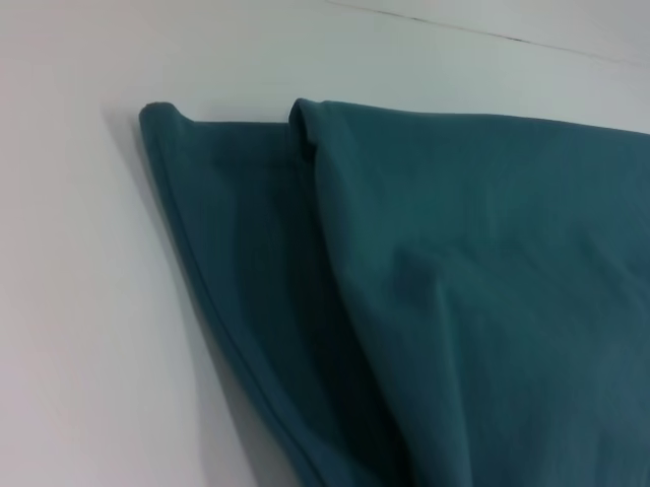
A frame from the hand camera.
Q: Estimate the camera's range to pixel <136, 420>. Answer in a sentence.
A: It's roughly 20 cm from the lens.
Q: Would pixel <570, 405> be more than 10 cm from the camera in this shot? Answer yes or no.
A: Yes.
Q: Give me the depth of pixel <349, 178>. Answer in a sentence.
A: That's 28 cm.
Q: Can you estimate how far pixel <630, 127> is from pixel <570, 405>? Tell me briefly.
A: Best guess: 35 cm.
